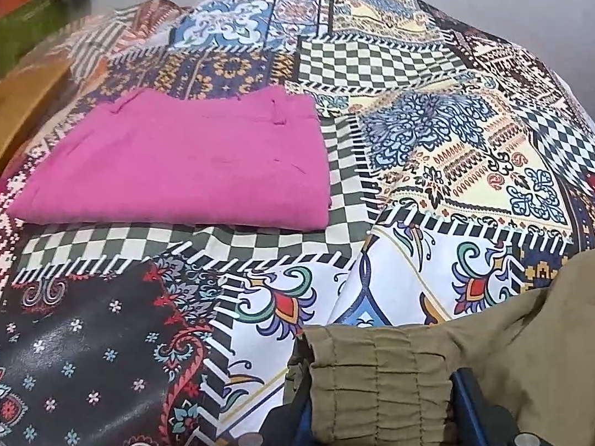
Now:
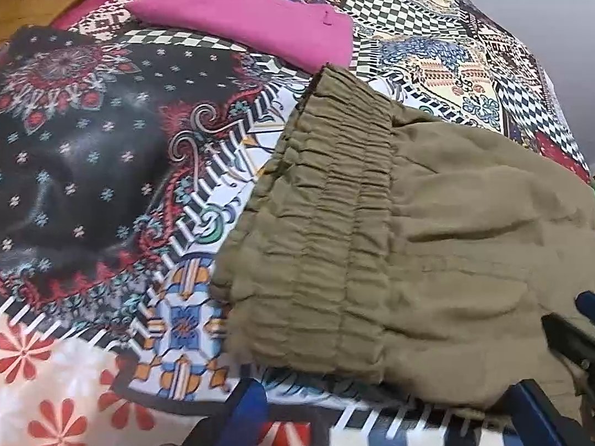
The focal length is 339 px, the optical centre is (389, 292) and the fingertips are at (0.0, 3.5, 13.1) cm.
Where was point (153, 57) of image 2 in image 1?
[34, 364]
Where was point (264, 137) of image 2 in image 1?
[244, 426]
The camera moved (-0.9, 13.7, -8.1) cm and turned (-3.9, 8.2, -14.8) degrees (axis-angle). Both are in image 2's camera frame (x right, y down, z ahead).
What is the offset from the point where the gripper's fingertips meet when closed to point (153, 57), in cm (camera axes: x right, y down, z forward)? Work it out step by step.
Match in image 1: (34, 364)
Lens distortion: too large to triangulate
Depth by eye ~ 13.8 cm
Right of the camera ~ -15.3 cm
Down from the camera ~ -15.2 cm
Offset = (right, down, depth) - fingertips = (-15.3, -15.2, 13.8) - (0.0, 3.5, 13.1) = (-15.3, -18.7, 0.7) cm
If I closed now, would that point be between the fingertips? no
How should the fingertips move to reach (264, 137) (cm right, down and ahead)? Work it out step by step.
Match in image 1: (244, 426)
Lens distortion: too large to triangulate
Depth by eye ~ 20.2 cm
Right of the camera ~ -8.5 cm
Down from the camera ~ -10.5 cm
Offset = (right, down, depth) - fingertips = (-8.5, -10.5, 20.2) - (0.0, 3.5, 13.1) = (-8.5, -14.0, 7.1) cm
If I closed now, would that point be between the fingertips? no
